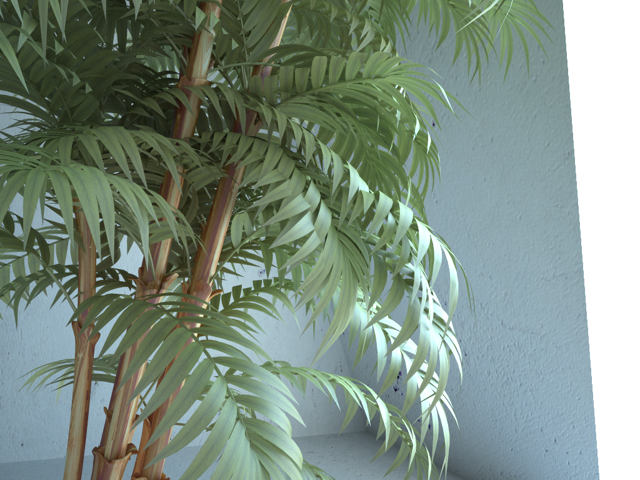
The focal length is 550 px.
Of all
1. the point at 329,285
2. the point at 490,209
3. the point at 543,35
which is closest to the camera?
the point at 329,285

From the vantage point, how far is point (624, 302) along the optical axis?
5.82ft

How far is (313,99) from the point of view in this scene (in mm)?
721

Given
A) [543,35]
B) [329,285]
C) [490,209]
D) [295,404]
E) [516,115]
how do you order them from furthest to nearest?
[295,404] → [490,209] → [516,115] → [543,35] → [329,285]

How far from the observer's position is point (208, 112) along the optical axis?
2.32 feet

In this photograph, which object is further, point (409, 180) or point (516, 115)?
point (516, 115)

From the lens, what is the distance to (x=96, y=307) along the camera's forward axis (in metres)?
0.56

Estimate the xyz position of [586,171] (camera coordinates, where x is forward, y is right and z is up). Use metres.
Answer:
(1.45, 0.70, 0.18)

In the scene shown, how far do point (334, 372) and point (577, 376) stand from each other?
1122 mm

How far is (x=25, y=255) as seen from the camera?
84 centimetres

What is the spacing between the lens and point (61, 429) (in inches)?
67.2

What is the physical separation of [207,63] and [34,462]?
1.50 meters

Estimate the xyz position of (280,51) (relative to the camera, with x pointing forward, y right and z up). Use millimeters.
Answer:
(696, -49, 237)

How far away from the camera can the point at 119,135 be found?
1.62 ft

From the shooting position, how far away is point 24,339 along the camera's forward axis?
1.60 m

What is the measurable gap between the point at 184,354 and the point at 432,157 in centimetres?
43

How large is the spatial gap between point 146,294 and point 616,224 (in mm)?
1476

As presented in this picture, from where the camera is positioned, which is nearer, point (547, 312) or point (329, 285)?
point (329, 285)

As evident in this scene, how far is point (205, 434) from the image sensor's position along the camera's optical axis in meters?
2.08

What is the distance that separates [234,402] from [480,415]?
1.79 meters

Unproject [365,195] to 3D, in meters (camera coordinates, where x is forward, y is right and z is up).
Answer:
(0.55, 0.05, 0.04)

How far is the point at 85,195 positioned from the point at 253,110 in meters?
0.35

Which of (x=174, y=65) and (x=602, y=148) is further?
(x=602, y=148)
